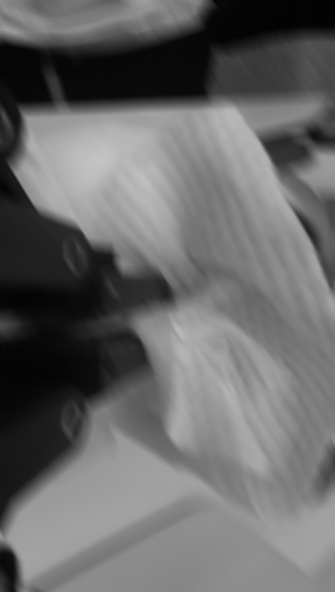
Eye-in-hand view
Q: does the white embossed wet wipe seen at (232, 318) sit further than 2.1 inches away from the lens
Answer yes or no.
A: Yes
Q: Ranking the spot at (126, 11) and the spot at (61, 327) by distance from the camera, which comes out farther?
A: The spot at (126, 11)
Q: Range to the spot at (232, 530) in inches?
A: Roughly 12.5 inches
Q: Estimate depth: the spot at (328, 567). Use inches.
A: Roughly 19.4 inches
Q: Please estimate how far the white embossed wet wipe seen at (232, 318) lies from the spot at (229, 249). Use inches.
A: Roughly 0.8 inches
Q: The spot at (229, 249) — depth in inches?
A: Roughly 3.9 inches
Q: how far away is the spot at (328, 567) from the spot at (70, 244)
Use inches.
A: Roughly 22.8 inches
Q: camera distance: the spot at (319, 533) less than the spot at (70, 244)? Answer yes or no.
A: No
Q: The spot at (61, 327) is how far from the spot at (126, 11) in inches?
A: Roughly 13.7 inches
